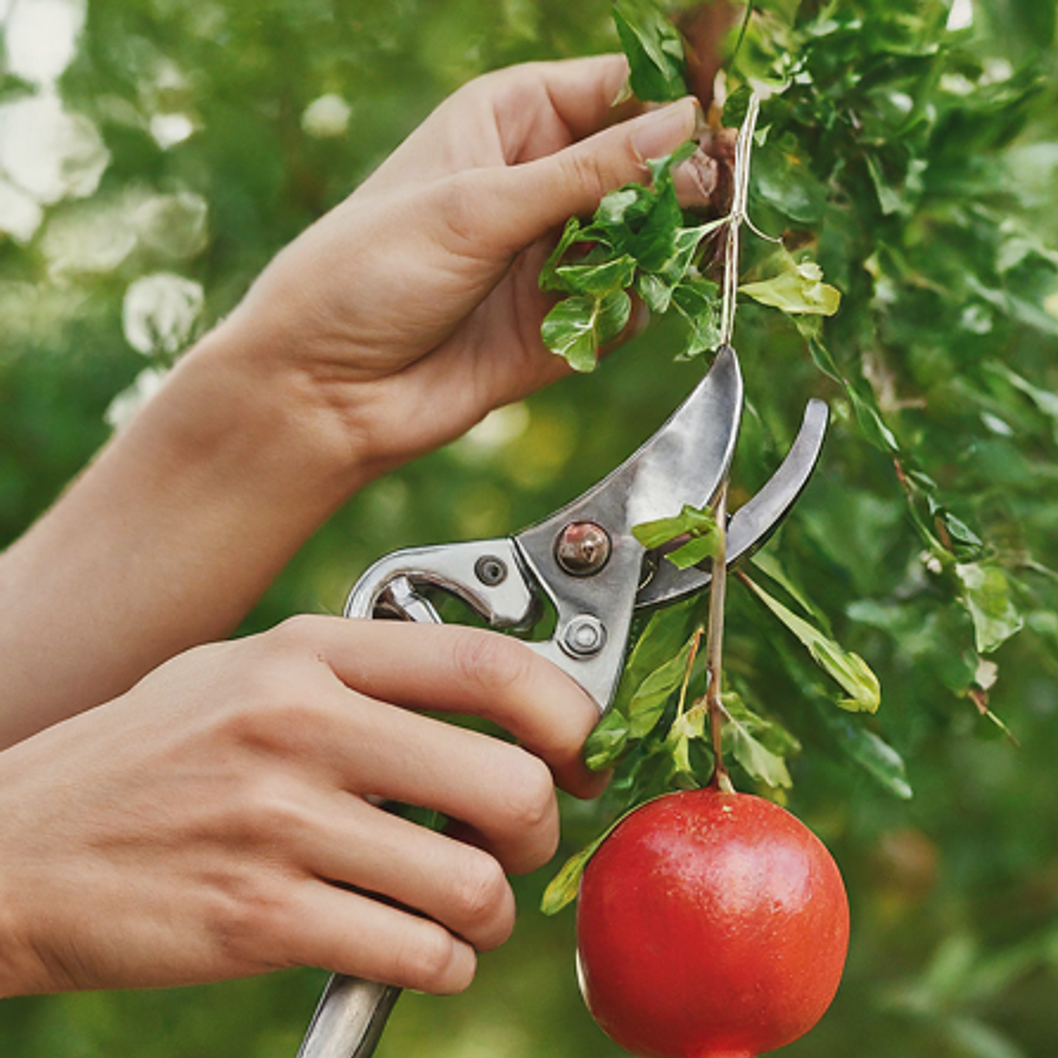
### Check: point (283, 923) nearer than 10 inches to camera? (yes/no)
no

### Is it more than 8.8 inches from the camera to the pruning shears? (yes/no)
yes

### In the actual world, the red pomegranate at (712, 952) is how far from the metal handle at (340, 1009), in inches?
It's about 3.6 inches.

